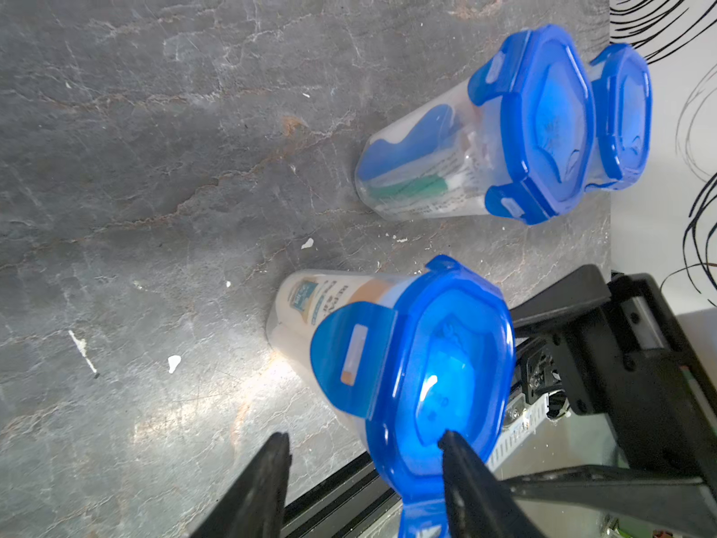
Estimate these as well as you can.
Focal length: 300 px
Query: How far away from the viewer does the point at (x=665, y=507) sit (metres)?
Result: 0.120
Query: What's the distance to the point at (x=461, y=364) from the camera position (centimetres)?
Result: 12.1
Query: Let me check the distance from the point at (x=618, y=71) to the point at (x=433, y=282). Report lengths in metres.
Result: 0.201
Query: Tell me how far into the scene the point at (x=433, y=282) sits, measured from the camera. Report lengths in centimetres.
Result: 11.1
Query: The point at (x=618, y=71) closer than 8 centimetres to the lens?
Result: No.
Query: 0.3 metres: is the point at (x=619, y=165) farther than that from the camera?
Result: No.
